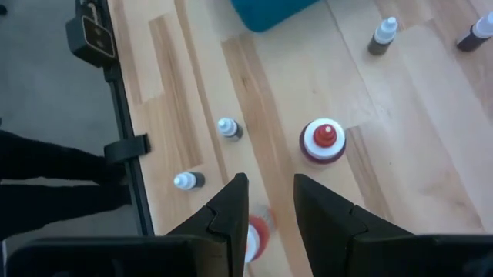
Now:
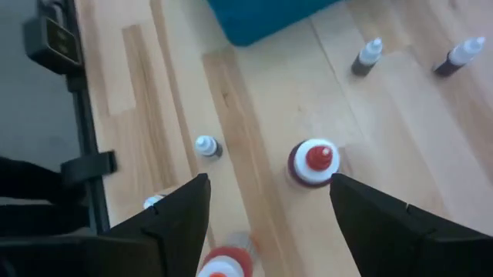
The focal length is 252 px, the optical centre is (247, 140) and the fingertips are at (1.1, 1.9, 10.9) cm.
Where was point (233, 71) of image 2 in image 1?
[251, 56]
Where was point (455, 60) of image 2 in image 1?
[480, 33]
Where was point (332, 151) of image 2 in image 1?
[336, 130]
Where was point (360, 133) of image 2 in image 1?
[375, 112]
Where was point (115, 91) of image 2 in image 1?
[145, 79]
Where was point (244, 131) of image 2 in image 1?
[262, 113]
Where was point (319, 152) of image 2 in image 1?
[323, 131]
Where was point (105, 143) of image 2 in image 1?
[140, 127]
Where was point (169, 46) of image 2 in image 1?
[191, 35]
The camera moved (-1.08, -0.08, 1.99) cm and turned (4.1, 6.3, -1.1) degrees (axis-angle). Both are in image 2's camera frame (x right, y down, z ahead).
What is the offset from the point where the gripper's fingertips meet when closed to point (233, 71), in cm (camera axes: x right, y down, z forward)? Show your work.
In image 1: (251, 56)
Lens distortion: small
With the camera's turn undone = (251, 56) rotated by (-4.1, -6.3, 1.1) degrees = (225, 75)
Parallax in x = 225 - 233 = -8 px, too small to triangulate
Depth by eye: about 28.1 cm
Right of the camera = (x - centre x) * depth / focal length = (233 - 247) * 28.1 / 252 = -1.6 cm
Down from the camera = (y - centre y) * depth / focal length = (71 - 140) * 28.1 / 252 = -7.7 cm
From the fingertips = (right, down, depth) - fingertips = (-1.6, -7.7, 28.1) - (1.1, 1.9, 10.9) = (-2.7, -9.6, 17.2) cm
Is that point where the fingertips would close? no
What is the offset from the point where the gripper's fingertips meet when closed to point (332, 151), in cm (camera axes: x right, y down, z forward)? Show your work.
In image 1: (336, 130)
Lens distortion: small
With the camera's turn undone = (336, 130) rotated by (-4.1, -6.3, 1.1) degrees = (306, 149)
Parallax in x = 306 - 332 = -26 px
Pixels from centre = 306 - 247 = 59 px
Depth = (focal length * move right - pixels from centre * move ahead) / parallax = (252 * (-1.08) - 59 * 1.99) / (-26) = (-272.16 - 117.41) / (-26) = -389.57 / (-26) = 15.0 cm
Right of the camera = (x - centre x) * depth / focal length = (332 - 247) * 15.0 / 252 = 5.1 cm
Down from the camera = (y - centre y) * depth / focal length = (151 - 140) * 15.0 / 252 = 0.7 cm
From the fingertips = (right, down, depth) - fingertips = (5.1, 0.7, 15.0) - (1.1, 1.9, 10.9) = (4.0, -1.2, 4.1) cm
Is that point where the fingertips would close? no
